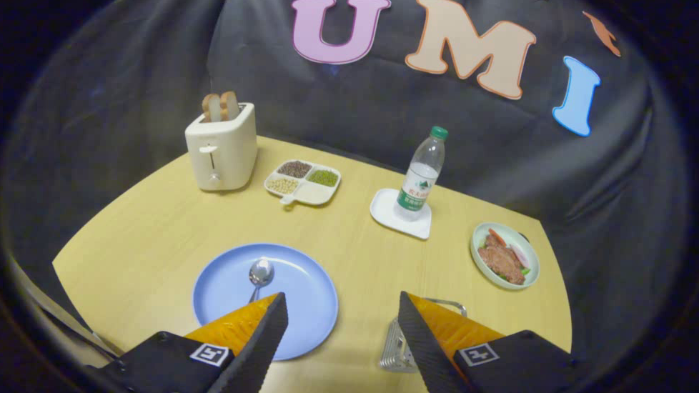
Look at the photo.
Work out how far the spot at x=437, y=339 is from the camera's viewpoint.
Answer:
roughly 0.080 m
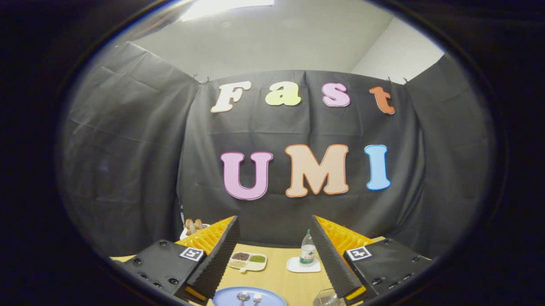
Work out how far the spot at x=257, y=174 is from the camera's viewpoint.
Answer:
roughly 0.805 m
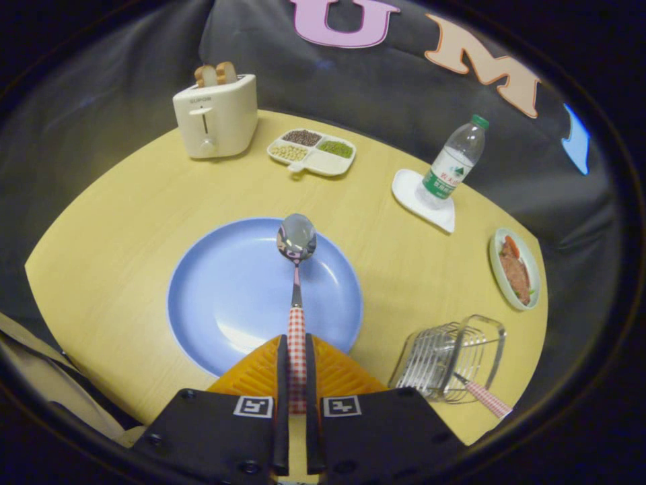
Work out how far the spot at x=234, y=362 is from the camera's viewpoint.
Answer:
roughly 0.176 m
